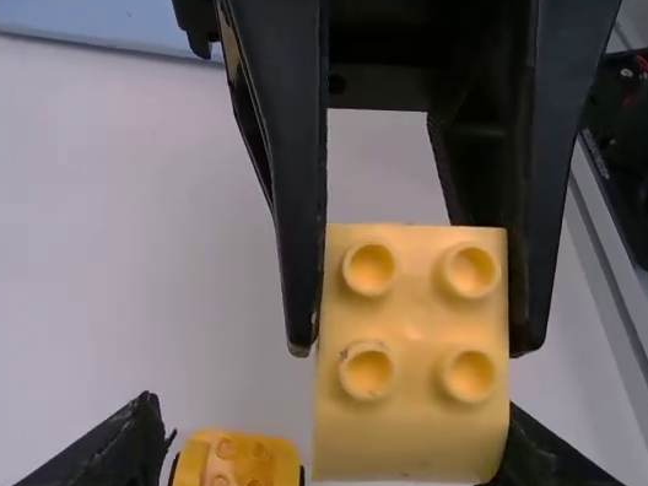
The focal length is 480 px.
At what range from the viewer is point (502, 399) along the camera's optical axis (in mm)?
78

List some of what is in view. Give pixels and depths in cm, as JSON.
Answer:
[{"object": "yellow block", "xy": [412, 354], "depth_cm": 7.8}]

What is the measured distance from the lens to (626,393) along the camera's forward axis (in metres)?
0.298

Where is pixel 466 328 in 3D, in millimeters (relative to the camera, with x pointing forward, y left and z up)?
(79, -23, -14)

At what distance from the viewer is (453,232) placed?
8.2cm

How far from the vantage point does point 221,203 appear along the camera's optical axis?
331mm

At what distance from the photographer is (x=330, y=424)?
0.078 m

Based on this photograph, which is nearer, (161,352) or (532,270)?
(532,270)

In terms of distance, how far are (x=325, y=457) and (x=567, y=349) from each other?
0.279 meters

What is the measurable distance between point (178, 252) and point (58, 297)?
73mm

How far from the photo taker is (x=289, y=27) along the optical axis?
76mm

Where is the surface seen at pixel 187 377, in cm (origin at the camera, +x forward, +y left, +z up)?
(26.0, 7.5, -7.4)

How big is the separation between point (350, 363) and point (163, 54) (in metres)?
0.406

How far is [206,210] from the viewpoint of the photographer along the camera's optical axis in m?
0.325

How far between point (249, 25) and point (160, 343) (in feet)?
0.749

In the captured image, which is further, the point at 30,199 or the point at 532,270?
the point at 30,199

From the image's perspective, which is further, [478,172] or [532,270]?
[478,172]

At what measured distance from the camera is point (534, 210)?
0.260 feet
